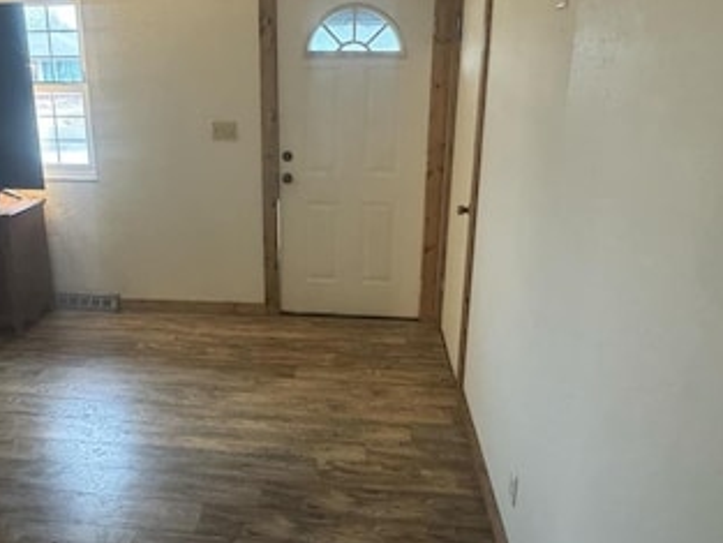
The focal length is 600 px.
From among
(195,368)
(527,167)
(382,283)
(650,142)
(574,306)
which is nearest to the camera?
(650,142)

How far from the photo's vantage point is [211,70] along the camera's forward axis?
340 cm

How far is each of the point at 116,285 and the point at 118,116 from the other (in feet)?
3.71

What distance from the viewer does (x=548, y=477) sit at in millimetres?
1749

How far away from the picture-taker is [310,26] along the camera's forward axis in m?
3.32

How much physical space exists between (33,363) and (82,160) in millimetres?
1291

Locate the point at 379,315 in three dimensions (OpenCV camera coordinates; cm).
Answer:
(8, 26, 394)

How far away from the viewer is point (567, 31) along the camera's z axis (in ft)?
5.18

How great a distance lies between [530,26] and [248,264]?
2.42 metres

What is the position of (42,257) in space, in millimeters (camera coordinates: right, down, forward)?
(-2099, -97, 3699)

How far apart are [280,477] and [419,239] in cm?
176

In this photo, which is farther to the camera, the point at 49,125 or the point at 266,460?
the point at 49,125

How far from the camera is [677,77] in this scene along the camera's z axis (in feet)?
3.41

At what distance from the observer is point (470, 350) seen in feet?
9.63

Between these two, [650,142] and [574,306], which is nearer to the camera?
[650,142]

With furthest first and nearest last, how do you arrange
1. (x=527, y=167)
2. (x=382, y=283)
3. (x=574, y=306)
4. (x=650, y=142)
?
1. (x=382, y=283)
2. (x=527, y=167)
3. (x=574, y=306)
4. (x=650, y=142)

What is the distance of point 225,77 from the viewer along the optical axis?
342 cm

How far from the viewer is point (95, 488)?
236 centimetres

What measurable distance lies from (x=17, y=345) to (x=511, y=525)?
113 inches

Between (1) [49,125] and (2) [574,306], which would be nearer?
(2) [574,306]

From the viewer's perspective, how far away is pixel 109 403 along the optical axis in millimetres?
2927

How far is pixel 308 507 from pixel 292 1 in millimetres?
2597

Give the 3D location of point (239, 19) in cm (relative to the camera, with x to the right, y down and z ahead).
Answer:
(-73, -147, 330)
